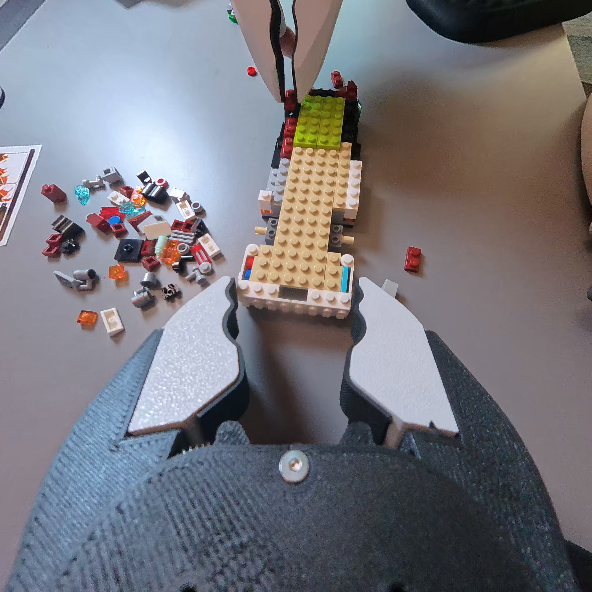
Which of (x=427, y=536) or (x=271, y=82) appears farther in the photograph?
(x=271, y=82)

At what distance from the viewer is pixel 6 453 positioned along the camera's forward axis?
131mm

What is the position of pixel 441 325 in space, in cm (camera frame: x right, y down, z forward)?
(8.7, 1.7, 14.9)

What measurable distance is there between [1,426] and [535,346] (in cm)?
30.2

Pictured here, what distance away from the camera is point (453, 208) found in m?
0.177

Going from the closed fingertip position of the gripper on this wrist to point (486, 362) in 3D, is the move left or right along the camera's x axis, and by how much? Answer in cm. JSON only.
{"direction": "right", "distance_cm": 10.9}

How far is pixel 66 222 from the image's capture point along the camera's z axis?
174 mm

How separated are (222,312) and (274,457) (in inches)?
2.36

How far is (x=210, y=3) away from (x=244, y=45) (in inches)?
3.61

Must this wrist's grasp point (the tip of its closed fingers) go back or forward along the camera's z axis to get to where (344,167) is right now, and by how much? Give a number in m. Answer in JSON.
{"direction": "forward", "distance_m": 0.023}

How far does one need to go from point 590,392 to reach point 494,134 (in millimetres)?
193

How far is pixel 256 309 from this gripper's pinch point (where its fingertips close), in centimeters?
3.2

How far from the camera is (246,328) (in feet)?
0.498

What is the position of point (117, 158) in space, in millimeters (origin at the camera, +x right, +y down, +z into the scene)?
(-145, -112, 202)

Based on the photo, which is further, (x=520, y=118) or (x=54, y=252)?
(x=520, y=118)

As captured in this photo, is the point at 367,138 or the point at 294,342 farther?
the point at 367,138

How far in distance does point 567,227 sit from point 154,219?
28.2 centimetres

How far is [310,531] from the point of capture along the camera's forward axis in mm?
42

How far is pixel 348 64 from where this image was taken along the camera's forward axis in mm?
235

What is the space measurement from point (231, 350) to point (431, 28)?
366 millimetres

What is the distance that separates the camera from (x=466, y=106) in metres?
0.211

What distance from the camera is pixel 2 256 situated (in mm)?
173

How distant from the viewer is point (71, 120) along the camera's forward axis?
22.0cm

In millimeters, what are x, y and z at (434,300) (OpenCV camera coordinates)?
(86, 3, 154)

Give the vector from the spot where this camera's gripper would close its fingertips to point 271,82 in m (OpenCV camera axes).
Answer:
(-0.016, -0.134, 0.022)

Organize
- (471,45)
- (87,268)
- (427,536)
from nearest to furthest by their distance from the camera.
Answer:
(427,536) → (87,268) → (471,45)

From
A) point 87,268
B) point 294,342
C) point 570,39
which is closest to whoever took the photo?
point 294,342
